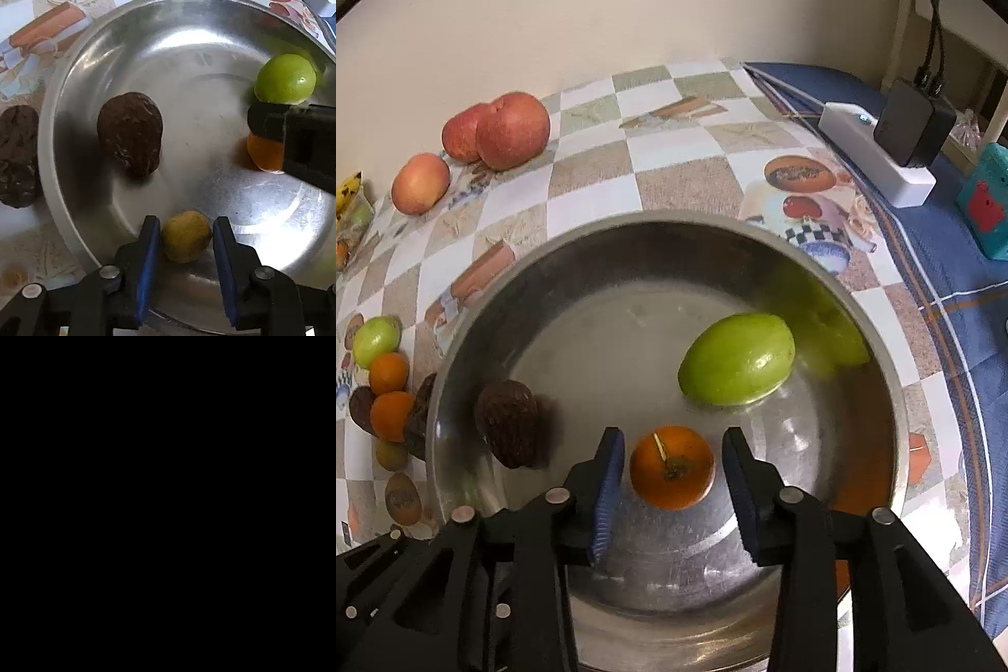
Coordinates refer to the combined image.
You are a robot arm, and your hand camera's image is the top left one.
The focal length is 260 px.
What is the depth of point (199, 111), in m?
0.170
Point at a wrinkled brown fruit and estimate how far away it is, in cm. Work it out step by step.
Location: (129, 139)
Edge pixels: (97, 133), (161, 140)
Apparent size = sqrt((161 - 97)^2 + (140 - 133)^2) = 64 px
Physical size ≈ 3.3 cm
Distance = focal length * physical size / apparent size = 260 * 3.3 / 64 = 13.4 cm
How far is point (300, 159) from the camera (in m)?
0.064
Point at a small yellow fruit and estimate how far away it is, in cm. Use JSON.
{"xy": [186, 237], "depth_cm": 11.5}
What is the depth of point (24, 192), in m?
0.104
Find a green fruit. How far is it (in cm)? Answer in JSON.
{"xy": [285, 79], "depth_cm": 16.1}
